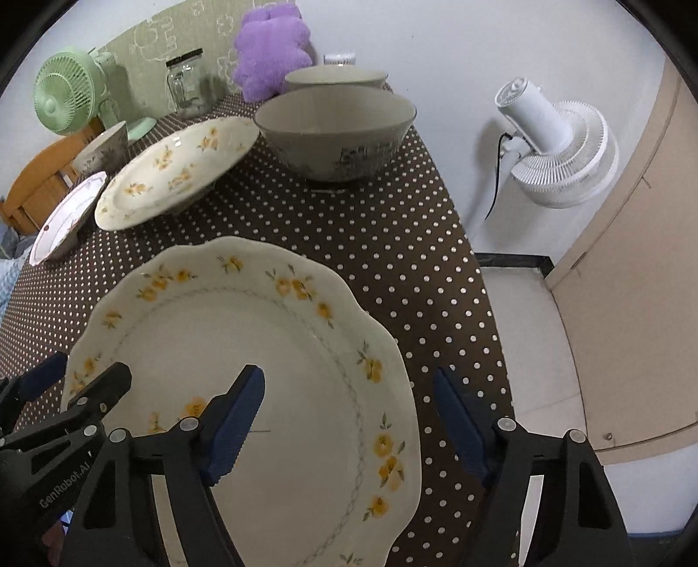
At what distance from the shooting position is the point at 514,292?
100.4 cm

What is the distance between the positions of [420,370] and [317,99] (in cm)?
24.3

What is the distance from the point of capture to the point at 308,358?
138mm

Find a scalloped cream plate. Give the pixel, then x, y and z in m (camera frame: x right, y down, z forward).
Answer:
(225, 334), at (-0.071, 0.021, 0.146)

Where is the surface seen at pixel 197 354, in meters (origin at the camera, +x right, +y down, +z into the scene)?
(-0.089, 0.033, 0.141)

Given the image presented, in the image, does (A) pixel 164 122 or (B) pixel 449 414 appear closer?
(B) pixel 449 414

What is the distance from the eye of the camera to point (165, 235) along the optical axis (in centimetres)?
19.9

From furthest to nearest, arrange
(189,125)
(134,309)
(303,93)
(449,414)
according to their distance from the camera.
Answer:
(189,125), (303,93), (134,309), (449,414)

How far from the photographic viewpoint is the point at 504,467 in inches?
2.04

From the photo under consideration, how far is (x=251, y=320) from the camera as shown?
148mm

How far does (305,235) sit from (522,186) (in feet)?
1.650

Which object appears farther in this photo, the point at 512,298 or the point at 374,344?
the point at 512,298

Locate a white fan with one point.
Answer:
(562, 144)

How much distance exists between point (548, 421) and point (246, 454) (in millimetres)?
1101

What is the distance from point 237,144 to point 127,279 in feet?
0.536

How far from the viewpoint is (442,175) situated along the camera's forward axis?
0.670 metres

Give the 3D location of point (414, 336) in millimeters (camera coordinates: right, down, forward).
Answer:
(39, 22, 153)

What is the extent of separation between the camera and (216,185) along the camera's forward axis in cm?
23.1

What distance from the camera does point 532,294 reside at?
39.30 inches
